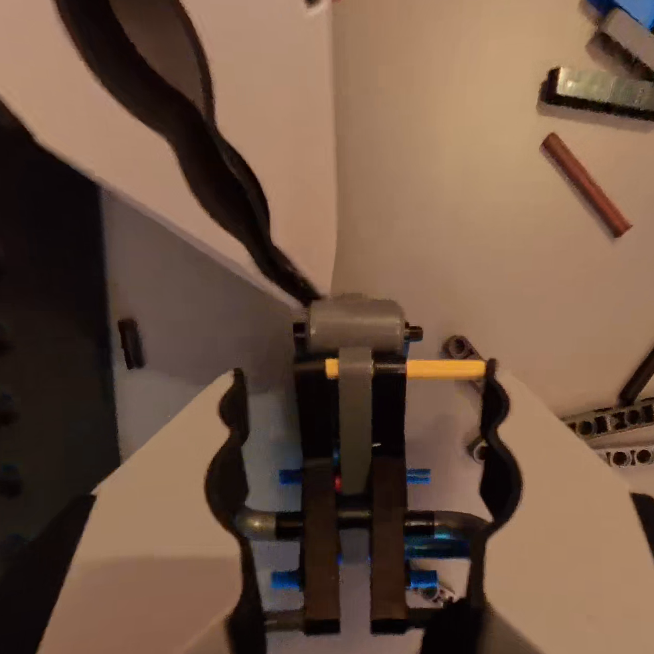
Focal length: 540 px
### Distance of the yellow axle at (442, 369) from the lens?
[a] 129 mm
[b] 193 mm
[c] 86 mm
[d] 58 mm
a

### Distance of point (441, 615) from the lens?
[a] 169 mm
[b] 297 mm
a

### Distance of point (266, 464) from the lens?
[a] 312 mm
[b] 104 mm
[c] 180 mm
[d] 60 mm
c

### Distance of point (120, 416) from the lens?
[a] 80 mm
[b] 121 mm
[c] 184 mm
c

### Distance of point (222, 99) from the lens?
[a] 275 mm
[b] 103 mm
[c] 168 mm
b

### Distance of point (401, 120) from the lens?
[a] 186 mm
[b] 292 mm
a

